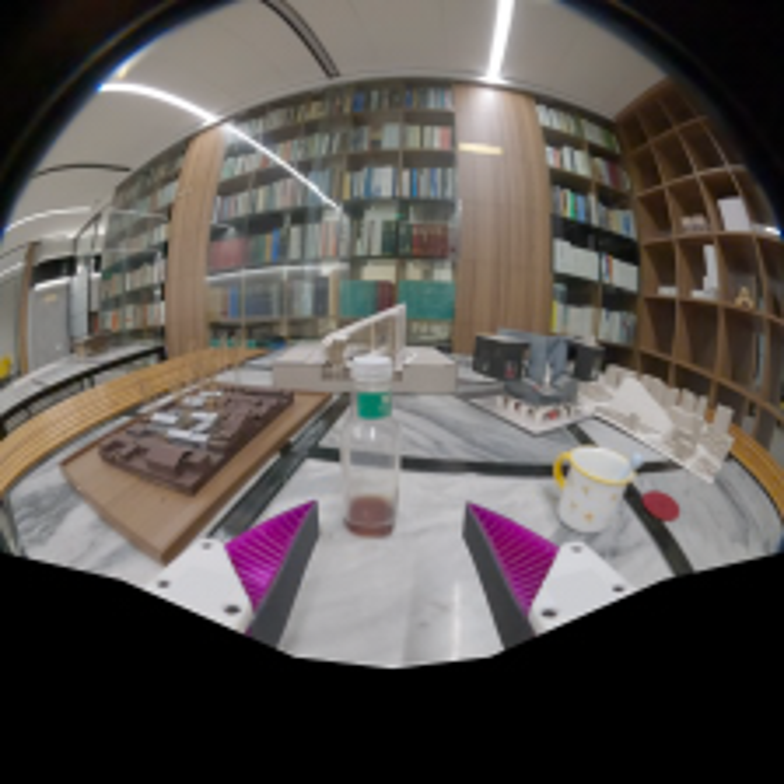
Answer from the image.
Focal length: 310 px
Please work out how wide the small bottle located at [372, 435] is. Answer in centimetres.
5.2 cm

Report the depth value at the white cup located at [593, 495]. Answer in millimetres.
297 mm

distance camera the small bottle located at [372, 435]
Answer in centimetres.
29.6 cm

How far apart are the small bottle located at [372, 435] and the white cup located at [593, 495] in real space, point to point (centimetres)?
27.7 cm

